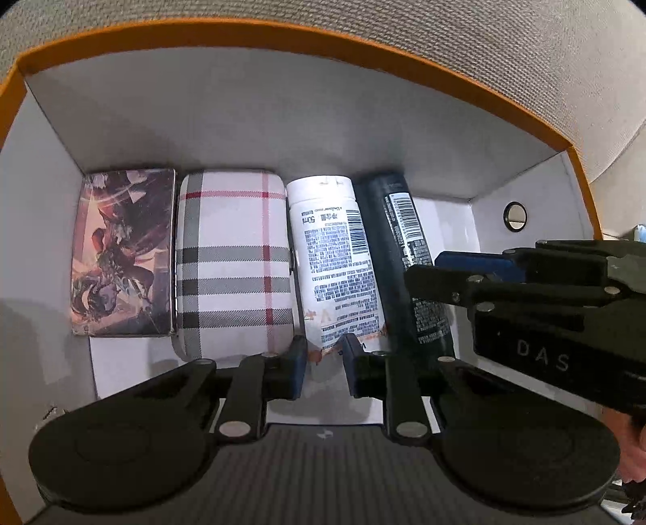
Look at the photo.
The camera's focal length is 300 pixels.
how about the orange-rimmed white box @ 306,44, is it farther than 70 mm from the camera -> yep
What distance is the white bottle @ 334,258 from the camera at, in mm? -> 181 mm
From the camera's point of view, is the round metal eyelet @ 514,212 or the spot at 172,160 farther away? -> the round metal eyelet @ 514,212
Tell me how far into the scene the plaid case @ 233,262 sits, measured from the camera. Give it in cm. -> 16.1 cm
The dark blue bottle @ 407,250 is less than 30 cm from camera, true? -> yep
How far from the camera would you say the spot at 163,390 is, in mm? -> 75 mm
